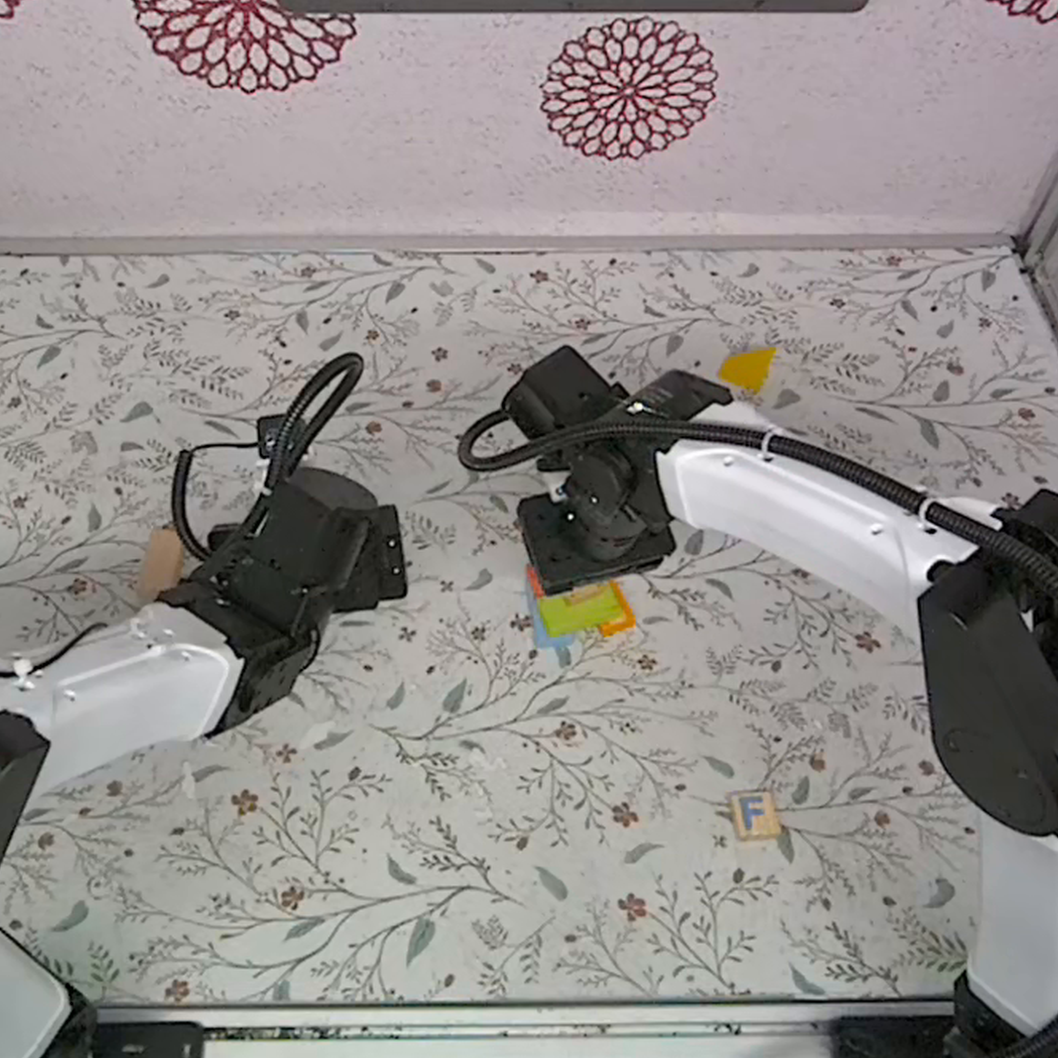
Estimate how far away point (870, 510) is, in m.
0.567
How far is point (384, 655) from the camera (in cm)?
95.1
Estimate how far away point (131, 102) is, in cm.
114.6
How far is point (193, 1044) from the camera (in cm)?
76.9
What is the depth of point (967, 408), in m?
1.120
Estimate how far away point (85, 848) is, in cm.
85.3
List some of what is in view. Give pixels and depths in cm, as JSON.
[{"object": "letter F wood cube", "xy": [754, 816], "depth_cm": 85.7}]
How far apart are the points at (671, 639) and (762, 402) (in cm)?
26.4
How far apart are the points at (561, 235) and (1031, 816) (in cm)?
84.3
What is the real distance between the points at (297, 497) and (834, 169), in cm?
77.1
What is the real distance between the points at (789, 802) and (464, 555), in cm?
31.6
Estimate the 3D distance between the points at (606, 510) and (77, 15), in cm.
69.1
